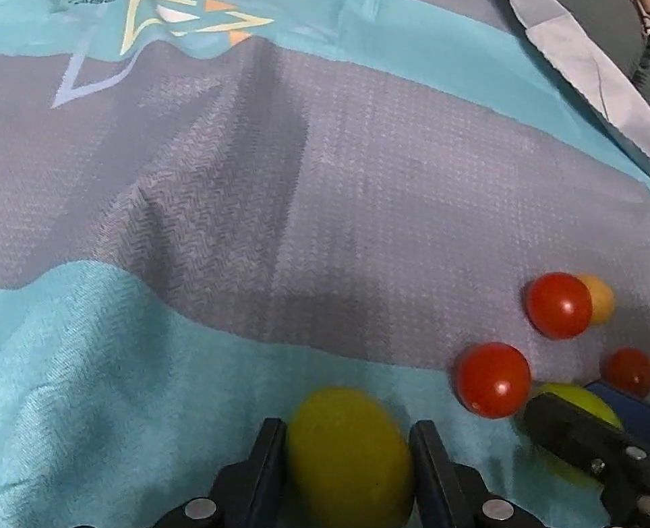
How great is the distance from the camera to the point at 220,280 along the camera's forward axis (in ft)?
0.465

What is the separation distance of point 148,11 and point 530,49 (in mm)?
372

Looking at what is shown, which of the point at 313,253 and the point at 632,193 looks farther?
the point at 632,193

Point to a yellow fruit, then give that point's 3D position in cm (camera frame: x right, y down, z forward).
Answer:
(349, 463), at (0.6, 4.8, 9.2)

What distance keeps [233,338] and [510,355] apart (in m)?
0.096

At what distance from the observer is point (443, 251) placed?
184mm

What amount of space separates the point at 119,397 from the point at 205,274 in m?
0.052

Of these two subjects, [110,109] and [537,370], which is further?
[110,109]

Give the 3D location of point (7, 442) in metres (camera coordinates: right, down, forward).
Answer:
(-0.083, 0.041, 0.076)

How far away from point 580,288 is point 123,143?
0.696 feet

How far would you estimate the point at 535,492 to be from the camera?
0.124 meters

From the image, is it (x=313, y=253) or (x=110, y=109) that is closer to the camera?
(x=313, y=253)

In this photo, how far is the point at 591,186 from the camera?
22.7 cm

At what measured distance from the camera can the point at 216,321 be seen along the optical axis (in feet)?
0.443

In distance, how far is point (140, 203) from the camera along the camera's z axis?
0.405ft

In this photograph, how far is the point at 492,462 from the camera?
0.424 feet

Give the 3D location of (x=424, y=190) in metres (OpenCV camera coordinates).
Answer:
(0.049, -0.037, 0.202)

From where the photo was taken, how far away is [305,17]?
0.313 metres
